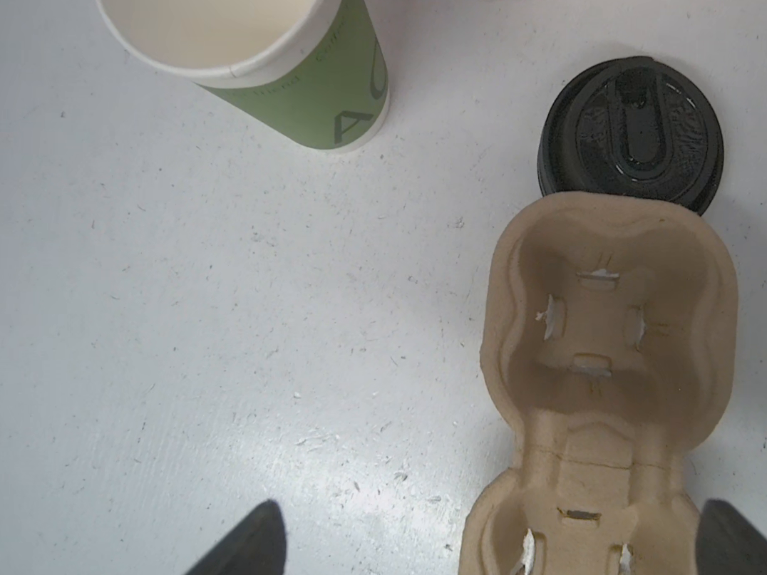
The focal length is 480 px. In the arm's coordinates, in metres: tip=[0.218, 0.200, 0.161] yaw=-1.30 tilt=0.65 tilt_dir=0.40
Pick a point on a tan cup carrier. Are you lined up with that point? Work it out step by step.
Tan cup carrier: pixel (607, 345)
Going straight down, the gripper lands at: (490, 417)
Offset right in the image ≈ 0.057 m
Offset up in the image ≈ 0.034 m
Image right, in the arm's axes = (cos(yaw), sin(yaw)) = (cos(-1.30), sin(-1.30)) = (0.267, -0.964)
Image up, in the arm's axes = (-sin(yaw), cos(yaw)) = (0.964, 0.267)
Move = offset right × image right + offset up × image up = 0.057 × (0.267, -0.964) + 0.034 × (0.964, 0.267) = (0.048, -0.046) m
Goal = tip + move = (0.218, 0.200) + (0.048, -0.046) = (0.266, 0.154) m
Distance to move = √(0.048² + (-0.046)²) = 0.066 m
Lined up (within 0.02 m)? 0.066 ≥ 0.02, so no
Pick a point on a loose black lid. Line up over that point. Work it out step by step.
Loose black lid: pixel (630, 137)
Going straight down, the gripper lands at: (490, 417)
Offset right in the image ≈ 0.066 m
Offset up in the image ≈ 0.123 m
Image right, in the arm's axes = (cos(yaw), sin(yaw)) = (cos(-1.30), sin(-1.30)) = (0.267, -0.964)
Image up, in the arm's axes = (-sin(yaw), cos(yaw)) = (0.964, 0.267)
Move = offset right × image right + offset up × image up = 0.066 × (0.267, -0.964) + 0.123 × (0.964, 0.267) = (0.136, -0.031) m
Goal = tip + move = (0.218, 0.200) + (0.136, -0.031) = (0.354, 0.169) m
Distance to move = √(0.136² + (-0.031)²) = 0.139 m
Already lined up (within 0.02 m)? 0.139 ≥ 0.02, so no
